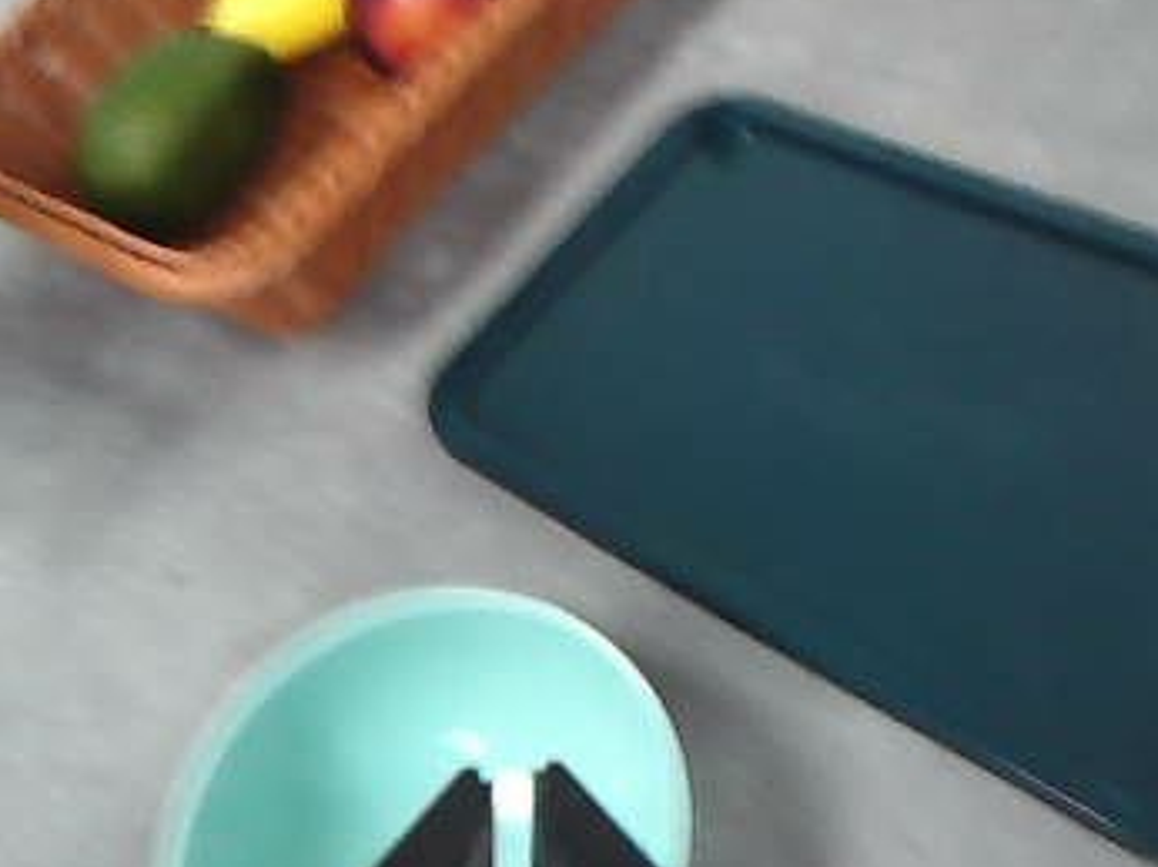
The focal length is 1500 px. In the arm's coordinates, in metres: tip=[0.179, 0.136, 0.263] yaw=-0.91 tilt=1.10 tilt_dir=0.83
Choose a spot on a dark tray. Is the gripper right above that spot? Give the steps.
Dark tray: pixel (1099, 493)
Where the gripper would land: below the picture
Gap right in the picture ≈ 0.086 m
Gap up in the picture ≈ 0.189 m
Picture right, in the arm's axes = (cos(yaw), sin(yaw)) = (cos(-0.91), sin(-0.91)) = (0.614, -0.790)
Picture up, in the arm's axes = (-sin(yaw), cos(yaw)) = (0.790, 0.614)
Move = gap right × picture right + gap up × picture up = 0.086 × (0.614, -0.790) + 0.189 × (0.790, 0.614) = (0.202, 0.048) m
Goal = tip + move = (0.179, 0.136) + (0.202, 0.048) = (0.381, 0.184) m
Length of the move = √(0.202² + 0.048²) = 0.208 m
Lined up (within 0.02 m)? 0.208 ≥ 0.02, so no
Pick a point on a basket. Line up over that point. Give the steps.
Basket: pixel (369, 142)
Where the gripper would land: below the picture
Gap right in the picture ≈ -0.096 m
Gap up in the picture ≈ 0.314 m
Picture right, in the arm's axes = (cos(yaw), sin(yaw)) = (cos(-0.91), sin(-0.91)) = (0.614, -0.790)
Picture up, in the arm's axes = (-sin(yaw), cos(yaw)) = (0.790, 0.614)
Move = gap right × picture right + gap up × picture up = -0.096 × (0.614, -0.790) + 0.314 × (0.790, 0.614) = (0.189, 0.269) m
Goal = tip + move = (0.179, 0.136) + (0.189, 0.269) = (0.368, 0.405) m
Length of the move = √(0.189² + 0.269²) = 0.329 m
Lined up before the move (within 0.02 m)? 0.329 ≥ 0.02, so no
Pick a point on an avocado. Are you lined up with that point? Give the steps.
Avocado: pixel (179, 125)
Where the gripper would land: below the picture
Gap right in the picture ≈ -0.170 m
Gap up in the picture ≈ 0.359 m
Picture right, in the arm's axes = (cos(yaw), sin(yaw)) = (cos(-0.91), sin(-0.91)) = (0.614, -0.790)
Picture up, in the arm's axes = (-sin(yaw), cos(yaw)) = (0.790, 0.614)
Move = gap right × picture right + gap up × picture up = -0.170 × (0.614, -0.790) + 0.359 × (0.790, 0.614) = (0.179, 0.355) m
Goal = tip + move = (0.179, 0.136) + (0.179, 0.355) = (0.358, 0.491) m
Length of the move = √(0.179² + 0.355²) = 0.398 m
Lined up (within 0.02 m)? 0.398 ≥ 0.02, so no
